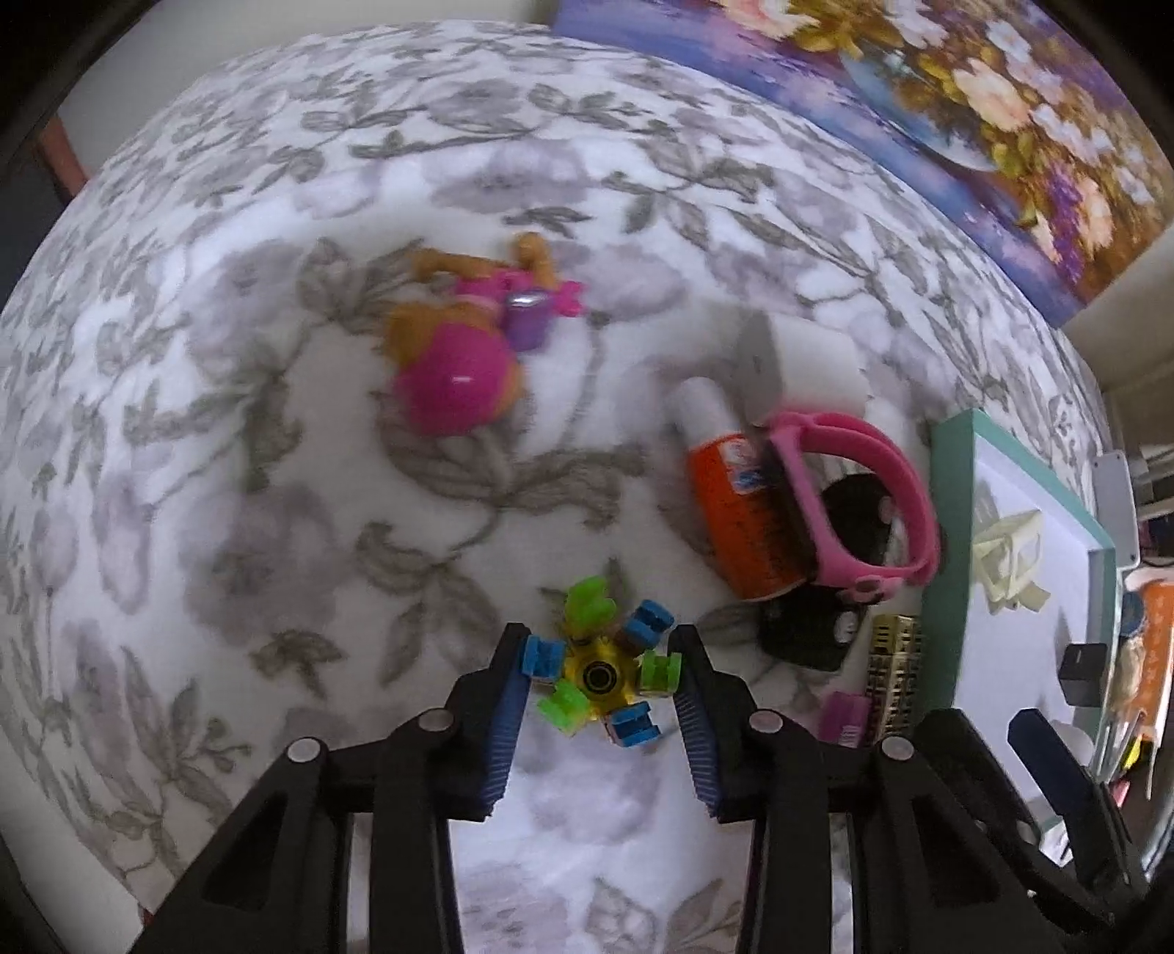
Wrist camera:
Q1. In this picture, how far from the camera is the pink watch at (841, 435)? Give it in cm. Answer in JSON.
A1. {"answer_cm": 12.5}

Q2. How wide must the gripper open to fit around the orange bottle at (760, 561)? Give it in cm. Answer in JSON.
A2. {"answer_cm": 2.2}

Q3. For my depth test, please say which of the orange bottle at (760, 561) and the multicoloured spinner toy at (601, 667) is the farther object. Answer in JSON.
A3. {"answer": "orange bottle"}

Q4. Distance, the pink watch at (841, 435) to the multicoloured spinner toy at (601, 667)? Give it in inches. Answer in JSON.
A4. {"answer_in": 4.0}

